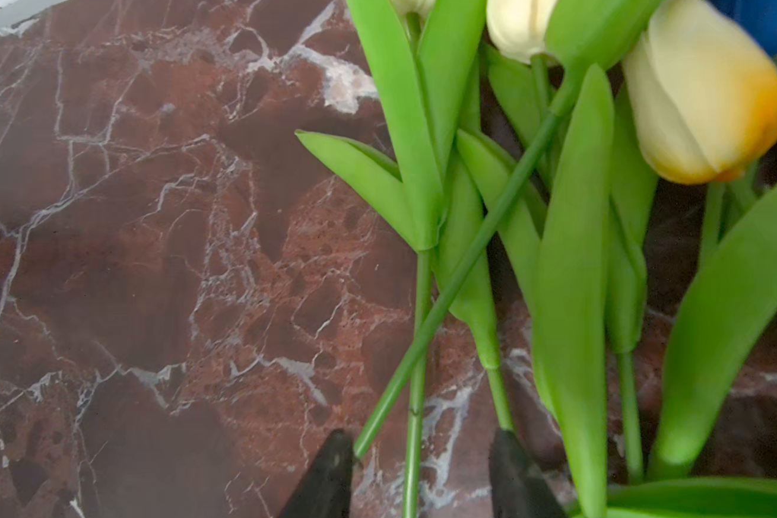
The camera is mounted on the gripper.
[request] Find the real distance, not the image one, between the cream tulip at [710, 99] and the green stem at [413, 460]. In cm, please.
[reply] roughly 13.9cm
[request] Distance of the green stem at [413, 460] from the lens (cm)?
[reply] roughly 14.4cm
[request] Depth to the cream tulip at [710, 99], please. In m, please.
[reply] roughly 0.099m
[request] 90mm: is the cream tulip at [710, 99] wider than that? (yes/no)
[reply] no
